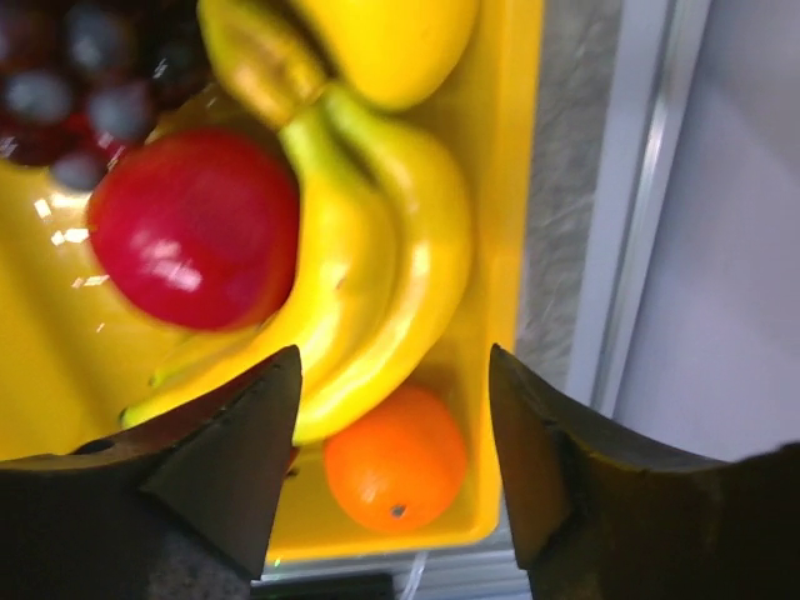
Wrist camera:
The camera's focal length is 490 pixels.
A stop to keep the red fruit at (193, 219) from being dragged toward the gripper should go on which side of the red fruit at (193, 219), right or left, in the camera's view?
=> Right.
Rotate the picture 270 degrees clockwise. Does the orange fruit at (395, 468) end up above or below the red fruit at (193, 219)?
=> Above.
